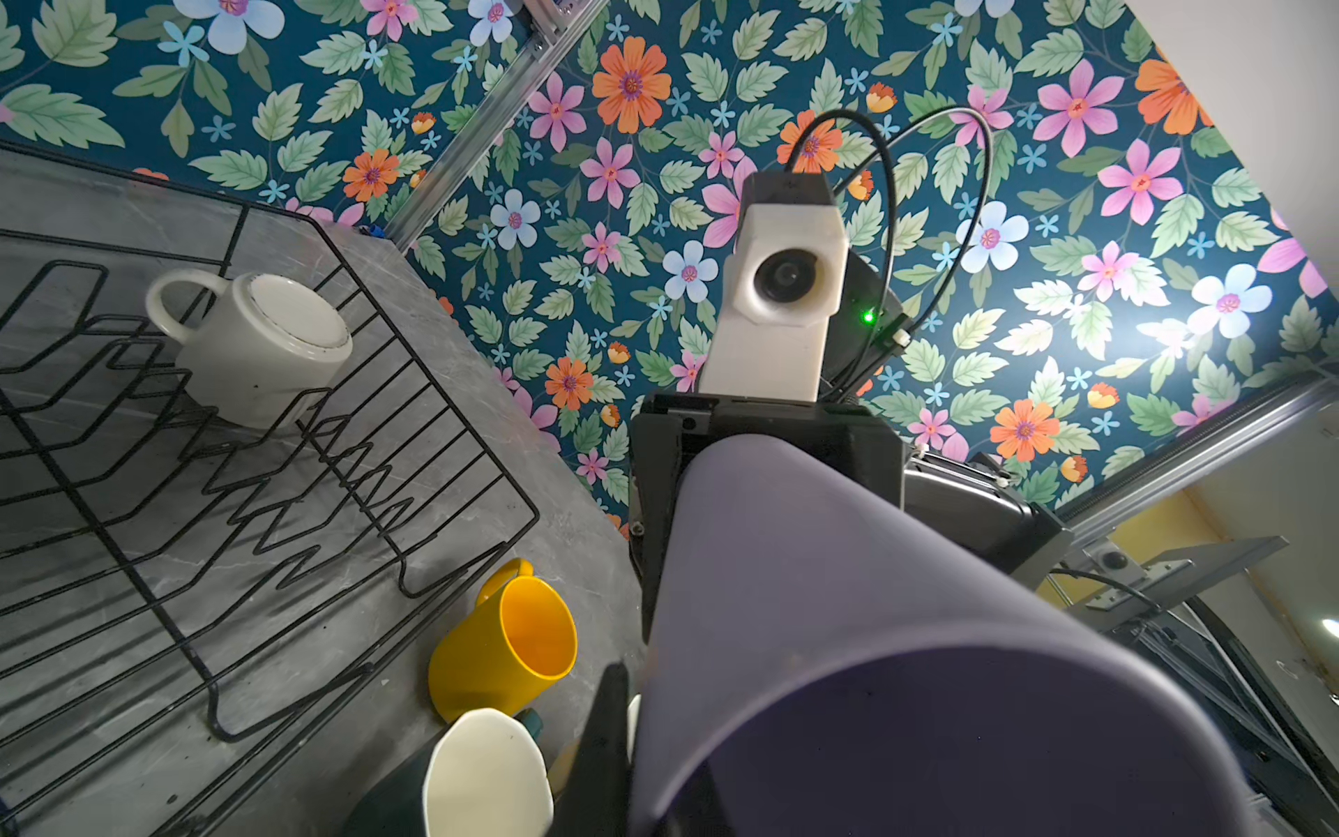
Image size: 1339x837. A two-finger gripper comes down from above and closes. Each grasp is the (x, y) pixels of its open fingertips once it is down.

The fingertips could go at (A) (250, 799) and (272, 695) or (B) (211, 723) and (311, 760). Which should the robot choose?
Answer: B

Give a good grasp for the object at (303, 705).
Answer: [[233, 732], [268, 773]]

